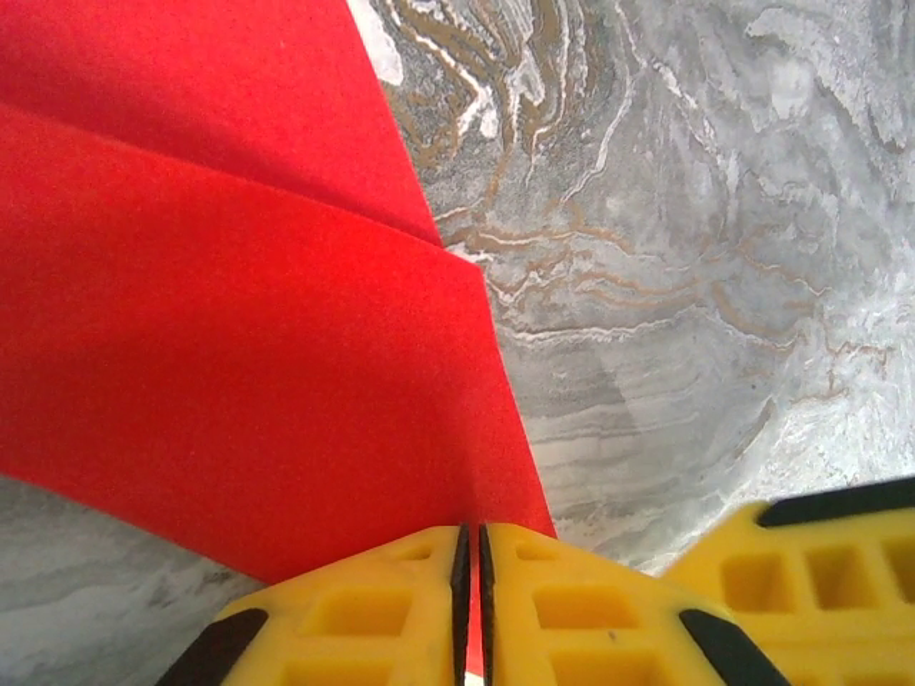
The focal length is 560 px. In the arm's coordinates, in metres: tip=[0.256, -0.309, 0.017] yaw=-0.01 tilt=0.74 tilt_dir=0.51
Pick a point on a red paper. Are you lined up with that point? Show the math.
Red paper: pixel (245, 358)
Spot straight below the gripper: (458, 546)
Offset right in the image ≈ -0.035 m
Offset up in the image ≈ 0.037 m
Image right, in the arm's axes = (cos(yaw), sin(yaw)) = (cos(-0.01), sin(-0.01)) = (1.000, -0.010)
Image up, in the arm's axes = (-sin(yaw), cos(yaw)) = (0.010, 1.000)
Move = offset right × image right + offset up × image up = -0.035 × (1.000, -0.010) + 0.037 × (0.010, 1.000) = (-0.035, 0.037) m
New position = tip + move = (0.256, -0.309) + (-0.035, 0.037) = (0.221, -0.272) m
Length of the move = √((-0.035)² + 0.037²) = 0.051 m
Lined up (within 0.02 m)? 0.051 ≥ 0.02, so no
